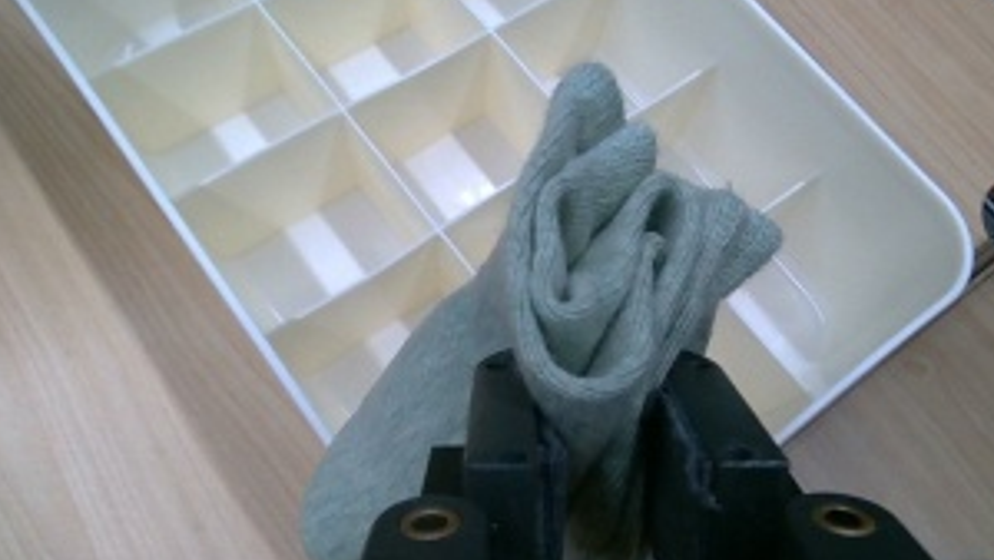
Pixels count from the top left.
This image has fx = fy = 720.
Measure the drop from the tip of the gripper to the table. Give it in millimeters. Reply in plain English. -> I'd estimate 153mm.
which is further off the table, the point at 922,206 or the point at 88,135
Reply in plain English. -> The point at 922,206 is higher.
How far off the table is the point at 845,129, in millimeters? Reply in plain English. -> Its height is 68mm.
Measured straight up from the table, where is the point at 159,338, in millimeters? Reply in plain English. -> Its height is 0mm.
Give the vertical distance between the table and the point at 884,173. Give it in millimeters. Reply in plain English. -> It's 67mm up.
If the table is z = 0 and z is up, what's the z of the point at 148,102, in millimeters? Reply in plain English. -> It's 30mm up.
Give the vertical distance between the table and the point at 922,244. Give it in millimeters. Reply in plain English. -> It's 62mm up.
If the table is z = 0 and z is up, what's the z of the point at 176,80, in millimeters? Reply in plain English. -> Its height is 33mm.
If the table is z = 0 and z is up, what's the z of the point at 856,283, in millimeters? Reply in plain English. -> Its height is 24mm.
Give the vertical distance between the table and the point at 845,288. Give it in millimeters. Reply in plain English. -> It's 18mm up.
